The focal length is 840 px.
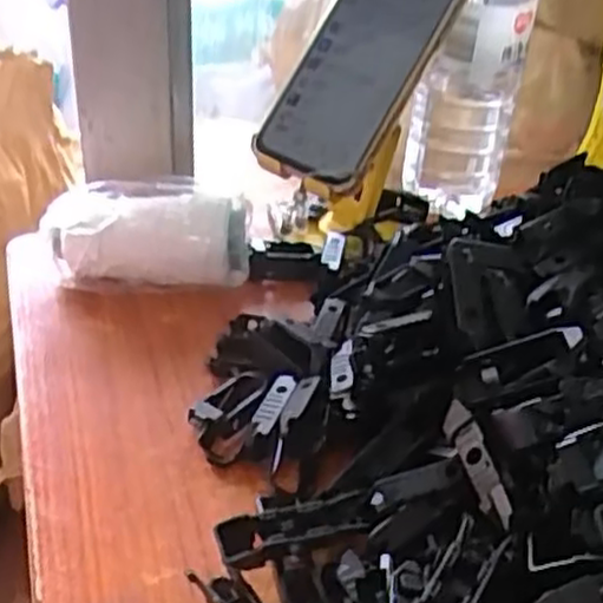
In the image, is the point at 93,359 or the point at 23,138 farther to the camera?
the point at 23,138

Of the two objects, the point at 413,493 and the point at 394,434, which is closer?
the point at 413,493

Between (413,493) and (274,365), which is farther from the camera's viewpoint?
(274,365)

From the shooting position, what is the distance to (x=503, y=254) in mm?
427

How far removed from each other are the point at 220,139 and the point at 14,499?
2.234 ft

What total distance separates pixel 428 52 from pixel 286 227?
13.7 cm

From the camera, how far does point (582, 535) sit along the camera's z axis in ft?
0.945

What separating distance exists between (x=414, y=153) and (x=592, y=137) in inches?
5.21

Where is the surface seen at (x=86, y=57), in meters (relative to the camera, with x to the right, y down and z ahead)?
(-0.136, -0.154, 0.537)

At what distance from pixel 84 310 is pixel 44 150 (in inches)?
14.40

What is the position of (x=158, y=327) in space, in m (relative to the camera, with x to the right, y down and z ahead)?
(-0.083, 0.015, 0.486)

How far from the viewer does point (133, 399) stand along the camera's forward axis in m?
0.437

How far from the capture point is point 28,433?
405mm

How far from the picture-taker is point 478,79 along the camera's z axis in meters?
0.569

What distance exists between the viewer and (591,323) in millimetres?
365

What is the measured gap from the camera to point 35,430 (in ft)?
1.336

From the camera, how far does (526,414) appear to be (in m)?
0.326

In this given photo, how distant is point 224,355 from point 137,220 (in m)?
0.103

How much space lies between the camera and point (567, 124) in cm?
73.8

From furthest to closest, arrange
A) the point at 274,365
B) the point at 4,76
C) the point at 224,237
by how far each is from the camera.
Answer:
the point at 4,76, the point at 224,237, the point at 274,365

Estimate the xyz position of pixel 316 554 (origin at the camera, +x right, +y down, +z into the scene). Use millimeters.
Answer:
(6, 104, 342)

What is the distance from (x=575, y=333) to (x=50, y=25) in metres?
1.119

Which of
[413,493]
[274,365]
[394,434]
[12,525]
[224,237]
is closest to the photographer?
[413,493]
